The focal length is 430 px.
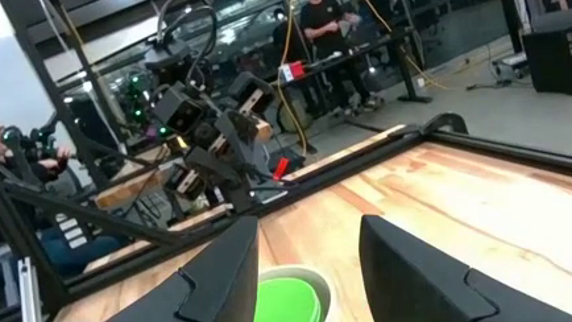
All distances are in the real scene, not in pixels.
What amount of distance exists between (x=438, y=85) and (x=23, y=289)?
14.245 feet

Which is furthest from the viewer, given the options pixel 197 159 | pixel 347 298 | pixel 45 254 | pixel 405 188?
pixel 45 254

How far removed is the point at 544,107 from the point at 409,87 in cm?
146.1

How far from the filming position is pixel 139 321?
5.7 centimetres

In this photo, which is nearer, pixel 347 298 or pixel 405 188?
pixel 347 298

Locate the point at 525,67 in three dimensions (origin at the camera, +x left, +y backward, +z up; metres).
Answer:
(-2.067, -3.749, 0.801)

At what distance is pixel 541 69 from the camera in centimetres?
319.0

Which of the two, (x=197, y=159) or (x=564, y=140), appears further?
(x=564, y=140)

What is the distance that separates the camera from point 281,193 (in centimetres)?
78.7

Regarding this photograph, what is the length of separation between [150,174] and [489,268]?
1455mm

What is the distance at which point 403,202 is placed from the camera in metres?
0.61

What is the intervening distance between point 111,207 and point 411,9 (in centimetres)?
369.2

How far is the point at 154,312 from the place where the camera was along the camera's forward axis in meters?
0.06

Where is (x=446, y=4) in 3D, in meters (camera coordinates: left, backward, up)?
(-1.601, -4.344, 1.561)

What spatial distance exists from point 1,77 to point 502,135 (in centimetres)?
351.1

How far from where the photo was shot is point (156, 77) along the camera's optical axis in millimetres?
577

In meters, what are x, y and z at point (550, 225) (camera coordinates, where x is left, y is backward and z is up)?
(-0.265, -0.432, -0.064)

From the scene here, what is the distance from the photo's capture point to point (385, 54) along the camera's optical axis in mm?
4455

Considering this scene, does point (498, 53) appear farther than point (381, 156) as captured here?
Yes

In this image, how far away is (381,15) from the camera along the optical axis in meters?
4.24

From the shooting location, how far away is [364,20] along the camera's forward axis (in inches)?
167.59

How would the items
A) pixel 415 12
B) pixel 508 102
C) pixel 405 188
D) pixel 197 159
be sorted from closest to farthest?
pixel 197 159 < pixel 405 188 < pixel 508 102 < pixel 415 12

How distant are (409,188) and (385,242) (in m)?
0.59
